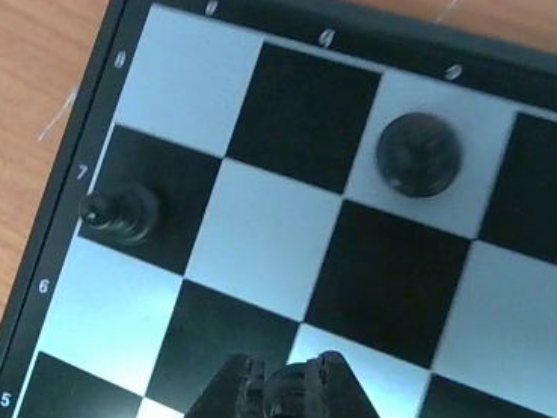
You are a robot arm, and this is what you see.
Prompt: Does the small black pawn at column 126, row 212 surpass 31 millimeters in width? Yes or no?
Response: No

